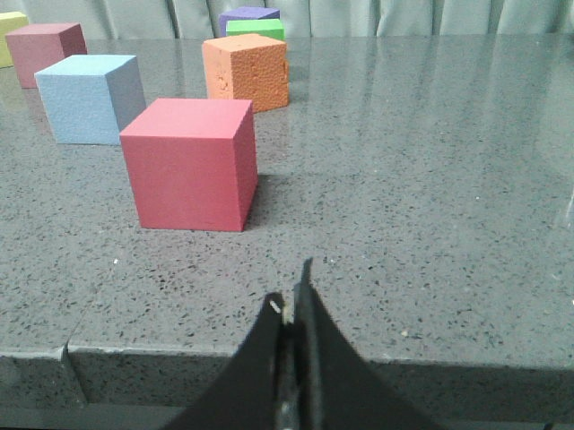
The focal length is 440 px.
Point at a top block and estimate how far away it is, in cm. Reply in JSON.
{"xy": [14, 20], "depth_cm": 58.5}
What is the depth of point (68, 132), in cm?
37.2
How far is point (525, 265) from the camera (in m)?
0.226
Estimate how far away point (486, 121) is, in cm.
39.3
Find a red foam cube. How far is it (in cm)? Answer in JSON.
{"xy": [188, 148], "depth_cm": 23.3}
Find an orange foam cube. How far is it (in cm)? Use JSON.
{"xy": [246, 66], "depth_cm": 40.2}
